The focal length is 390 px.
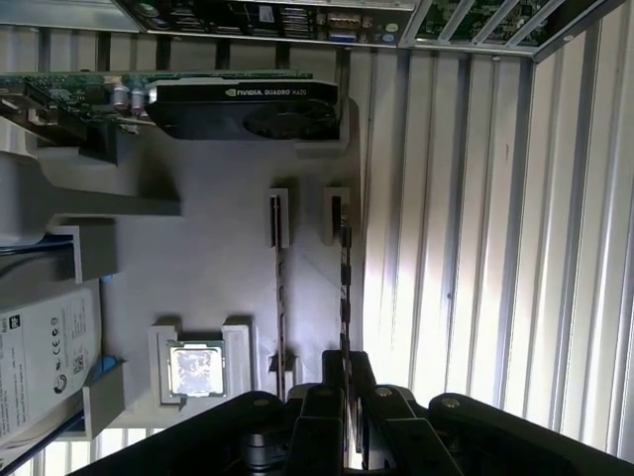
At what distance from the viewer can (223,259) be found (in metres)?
0.252

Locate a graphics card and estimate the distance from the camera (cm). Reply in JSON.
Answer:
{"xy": [243, 104], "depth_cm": 17.6}

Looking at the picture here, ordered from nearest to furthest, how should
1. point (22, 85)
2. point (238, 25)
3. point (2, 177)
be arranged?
point (2, 177), point (22, 85), point (238, 25)

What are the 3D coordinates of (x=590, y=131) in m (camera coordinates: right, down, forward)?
(0.178, -0.072, 0.252)

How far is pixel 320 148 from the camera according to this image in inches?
9.55

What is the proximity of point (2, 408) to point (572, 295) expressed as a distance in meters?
0.330

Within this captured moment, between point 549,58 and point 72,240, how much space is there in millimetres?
314

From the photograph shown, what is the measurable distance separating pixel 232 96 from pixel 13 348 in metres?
0.158

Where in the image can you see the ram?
[346, 288]

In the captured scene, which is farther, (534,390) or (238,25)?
(534,390)

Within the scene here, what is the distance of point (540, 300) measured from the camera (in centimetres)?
26.1

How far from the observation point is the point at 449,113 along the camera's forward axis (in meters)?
0.250

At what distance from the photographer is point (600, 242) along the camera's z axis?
0.847 ft

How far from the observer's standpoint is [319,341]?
0.257 metres

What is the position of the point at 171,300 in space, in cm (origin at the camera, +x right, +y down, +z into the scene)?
(-9.5, 3.8, 25.5)

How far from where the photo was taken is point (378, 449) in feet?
0.313

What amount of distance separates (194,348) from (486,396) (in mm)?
199

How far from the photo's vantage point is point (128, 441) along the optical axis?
10.66 inches

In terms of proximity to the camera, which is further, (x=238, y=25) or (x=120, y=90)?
(x=238, y=25)
